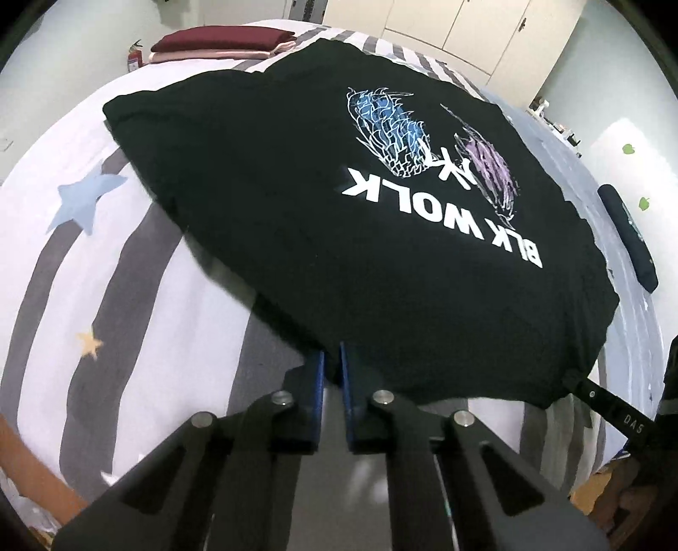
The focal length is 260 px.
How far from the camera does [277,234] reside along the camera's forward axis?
15.0 centimetres

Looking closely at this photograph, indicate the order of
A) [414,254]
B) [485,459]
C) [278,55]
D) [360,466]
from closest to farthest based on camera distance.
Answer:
[485,459], [360,466], [414,254], [278,55]

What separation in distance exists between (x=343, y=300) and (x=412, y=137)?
0.701 ft

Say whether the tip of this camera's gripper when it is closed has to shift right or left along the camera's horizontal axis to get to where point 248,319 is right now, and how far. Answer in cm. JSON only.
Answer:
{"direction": "left", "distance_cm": 4.4}

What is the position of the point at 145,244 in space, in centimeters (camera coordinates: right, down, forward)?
(-12.1, -2.2, 13.7)

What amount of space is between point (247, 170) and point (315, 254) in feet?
0.28

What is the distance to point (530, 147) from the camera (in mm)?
475

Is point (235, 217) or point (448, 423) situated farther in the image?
point (235, 217)

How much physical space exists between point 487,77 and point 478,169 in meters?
1.64

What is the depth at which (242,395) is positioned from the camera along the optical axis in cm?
11.3

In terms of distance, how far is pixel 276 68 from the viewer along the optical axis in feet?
0.97

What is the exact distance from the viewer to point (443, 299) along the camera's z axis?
0.16 metres

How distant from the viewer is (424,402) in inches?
5.01

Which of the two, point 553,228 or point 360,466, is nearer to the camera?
point 360,466

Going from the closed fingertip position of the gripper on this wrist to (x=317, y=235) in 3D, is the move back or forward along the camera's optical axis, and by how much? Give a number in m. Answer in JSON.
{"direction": "forward", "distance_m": 0.026}

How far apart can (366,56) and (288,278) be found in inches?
24.25

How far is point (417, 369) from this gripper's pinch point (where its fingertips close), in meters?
0.05

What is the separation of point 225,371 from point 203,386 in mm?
14

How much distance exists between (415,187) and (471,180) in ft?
0.29

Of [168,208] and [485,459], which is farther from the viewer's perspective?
[168,208]

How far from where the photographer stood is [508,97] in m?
1.13

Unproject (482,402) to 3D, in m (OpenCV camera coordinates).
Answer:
(0.097, 0.080, 0.135)

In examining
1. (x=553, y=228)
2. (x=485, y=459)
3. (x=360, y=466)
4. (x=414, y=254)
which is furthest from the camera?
(x=553, y=228)

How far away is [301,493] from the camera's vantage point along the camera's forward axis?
96 mm

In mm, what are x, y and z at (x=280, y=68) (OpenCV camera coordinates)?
(-80, -322, 301)

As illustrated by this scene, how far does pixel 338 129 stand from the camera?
222 mm

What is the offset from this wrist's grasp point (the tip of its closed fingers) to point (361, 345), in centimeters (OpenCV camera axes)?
(1.5, 0.0, 0.2)
